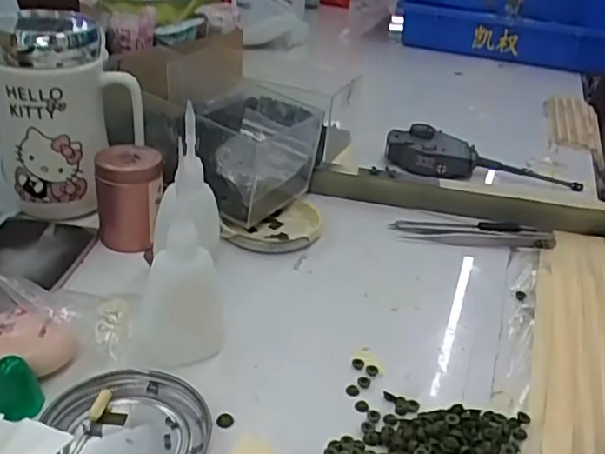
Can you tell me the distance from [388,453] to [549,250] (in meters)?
0.259

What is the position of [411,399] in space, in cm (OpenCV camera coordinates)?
(5.9, 9.3, 33.5)

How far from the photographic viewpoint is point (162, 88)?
2.002 ft

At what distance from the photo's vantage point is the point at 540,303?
0.420 metres

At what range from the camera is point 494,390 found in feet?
1.162

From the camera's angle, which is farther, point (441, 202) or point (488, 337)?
point (441, 202)

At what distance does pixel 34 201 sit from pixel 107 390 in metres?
0.195

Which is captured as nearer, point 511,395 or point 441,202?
point 511,395

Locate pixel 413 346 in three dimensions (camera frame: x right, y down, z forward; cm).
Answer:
(6.8, 7.4, 38.2)

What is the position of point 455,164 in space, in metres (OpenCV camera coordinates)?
(0.145, -0.059, 0.592)

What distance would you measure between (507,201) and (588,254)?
0.248ft

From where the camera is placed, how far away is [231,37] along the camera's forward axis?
68.3 centimetres

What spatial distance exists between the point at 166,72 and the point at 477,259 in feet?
1.122

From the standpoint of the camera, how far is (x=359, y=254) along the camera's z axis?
0.461m

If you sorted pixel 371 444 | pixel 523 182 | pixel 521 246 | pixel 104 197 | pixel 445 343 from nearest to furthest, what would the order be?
pixel 371 444 < pixel 445 343 < pixel 104 197 < pixel 521 246 < pixel 523 182

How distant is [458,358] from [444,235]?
148mm

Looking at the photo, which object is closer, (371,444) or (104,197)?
(371,444)

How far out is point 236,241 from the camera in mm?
456

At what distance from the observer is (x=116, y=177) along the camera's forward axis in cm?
41.2

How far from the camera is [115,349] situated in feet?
1.080

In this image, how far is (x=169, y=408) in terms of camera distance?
0.316 meters

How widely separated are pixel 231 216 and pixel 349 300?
118 mm

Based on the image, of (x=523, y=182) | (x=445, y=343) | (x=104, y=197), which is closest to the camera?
(x=445, y=343)
